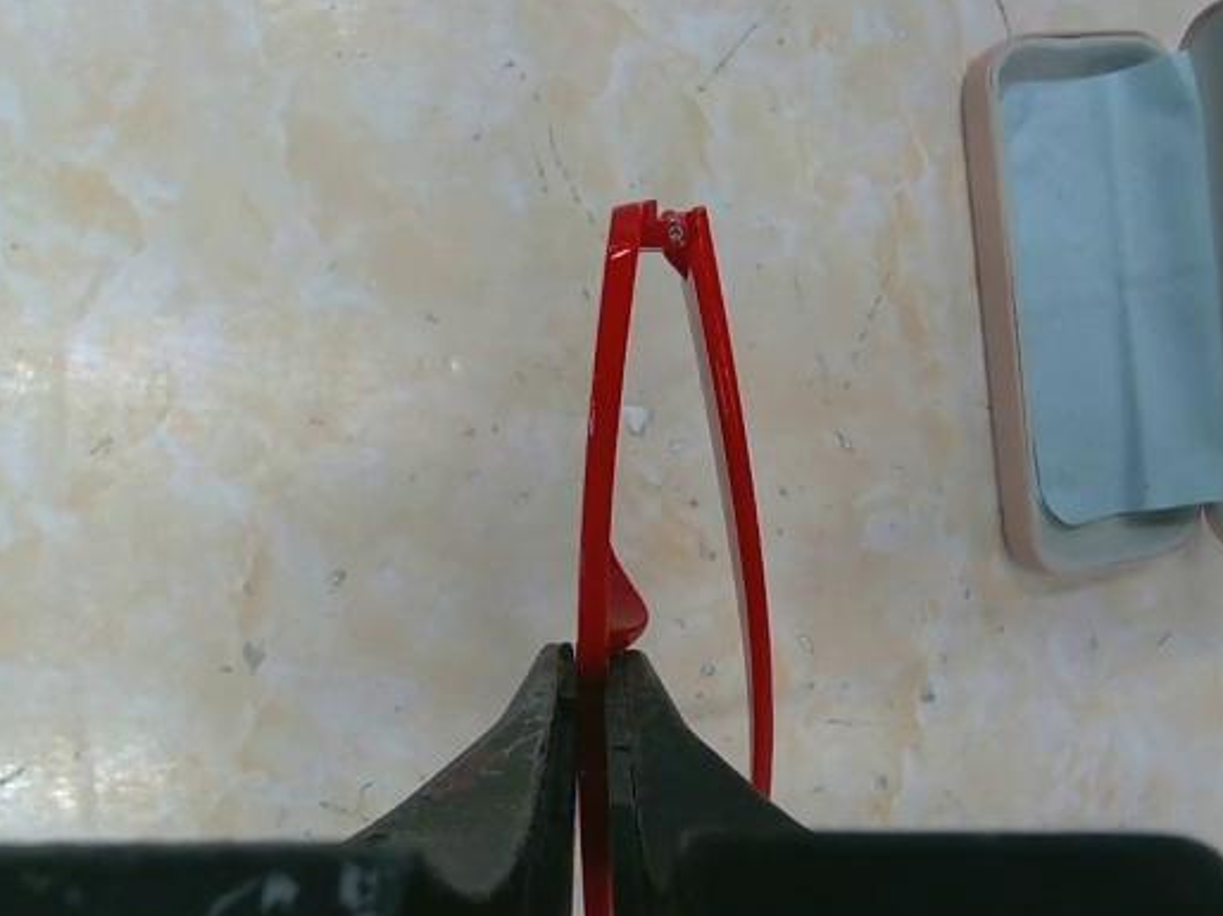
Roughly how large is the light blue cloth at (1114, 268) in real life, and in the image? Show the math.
Actual size ≈ 13.6 cm
Endpoints: (1097, 77), (1137, 511)
Apparent size = √((1137 − 1097)² + (511 − 77)²) = 436 px
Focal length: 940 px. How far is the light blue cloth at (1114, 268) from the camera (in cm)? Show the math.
Distance from the camera = focal length × actual size / apparent size = 940 × 13.6 / 436 = 29.3 cm
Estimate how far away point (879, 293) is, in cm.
27.8
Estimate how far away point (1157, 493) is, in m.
0.29
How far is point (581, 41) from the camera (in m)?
0.25
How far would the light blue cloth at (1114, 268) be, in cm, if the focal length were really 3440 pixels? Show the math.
Distance from the camera = focal length × actual size / apparent size = 3440 × 13.6 / 436 = 107.3 cm
